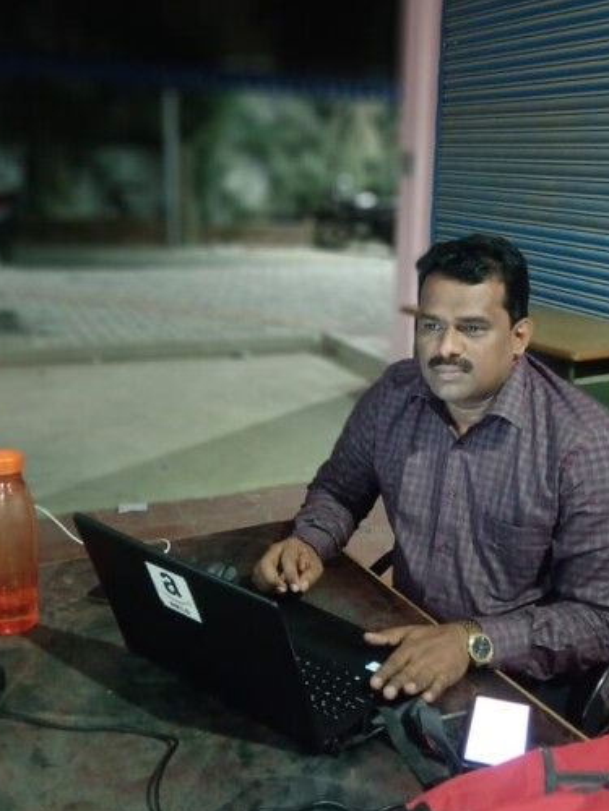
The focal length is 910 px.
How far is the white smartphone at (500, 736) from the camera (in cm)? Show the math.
Edges: (490, 696), (490, 767)
Physical size across the line of sight ≈ 10.1 cm
Size in pixels = 767 − 696 = 71 px
Distance from the camera = focal length × physical size / size in pixels = 910 × 10.1 / 71 = 129.5 cm
